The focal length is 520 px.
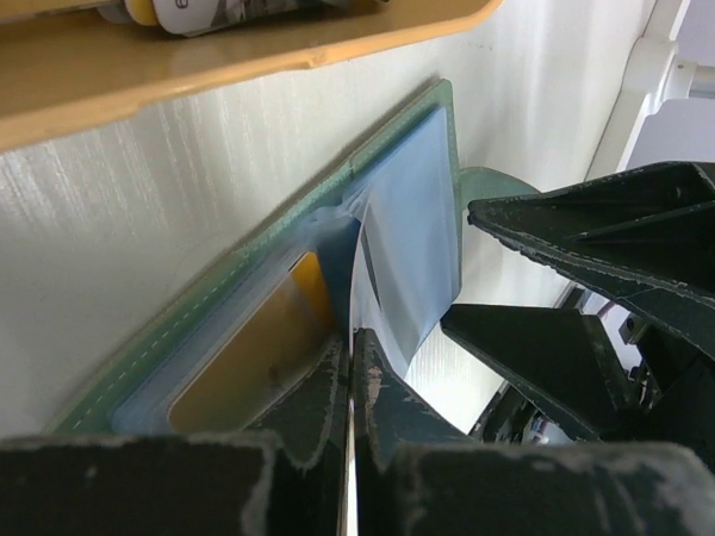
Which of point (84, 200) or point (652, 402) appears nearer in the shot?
point (84, 200)

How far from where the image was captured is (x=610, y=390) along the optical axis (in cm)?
21.0

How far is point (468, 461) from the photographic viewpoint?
32mm

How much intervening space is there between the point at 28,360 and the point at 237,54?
0.065m

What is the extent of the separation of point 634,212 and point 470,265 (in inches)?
3.22

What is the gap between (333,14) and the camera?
0.107 meters

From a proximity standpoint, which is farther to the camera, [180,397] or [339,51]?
[180,397]

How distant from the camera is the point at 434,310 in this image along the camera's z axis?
0.217 m

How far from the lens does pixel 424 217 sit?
7.35 inches

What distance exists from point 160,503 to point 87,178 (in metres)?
0.075

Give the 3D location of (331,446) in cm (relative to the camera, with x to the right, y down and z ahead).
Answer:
(-0.4, 2.4, 7.0)

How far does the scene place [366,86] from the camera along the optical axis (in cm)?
14.5

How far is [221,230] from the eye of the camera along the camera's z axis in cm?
11.7

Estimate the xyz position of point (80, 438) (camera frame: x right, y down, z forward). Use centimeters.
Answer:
(-1.8, 1.1, 3.3)

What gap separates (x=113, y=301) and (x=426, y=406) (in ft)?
0.205

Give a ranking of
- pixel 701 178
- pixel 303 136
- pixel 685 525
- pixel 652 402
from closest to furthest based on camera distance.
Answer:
1. pixel 685 525
2. pixel 303 136
3. pixel 701 178
4. pixel 652 402

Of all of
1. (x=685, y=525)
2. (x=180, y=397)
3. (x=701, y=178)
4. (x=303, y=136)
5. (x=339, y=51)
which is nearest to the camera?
(x=685, y=525)

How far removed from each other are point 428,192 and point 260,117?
0.272 ft

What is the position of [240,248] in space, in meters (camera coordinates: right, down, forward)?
(-0.028, -0.005, 0.123)

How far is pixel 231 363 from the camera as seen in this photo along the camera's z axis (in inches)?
4.49

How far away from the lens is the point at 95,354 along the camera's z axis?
9.9cm

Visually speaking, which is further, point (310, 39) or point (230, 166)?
point (230, 166)
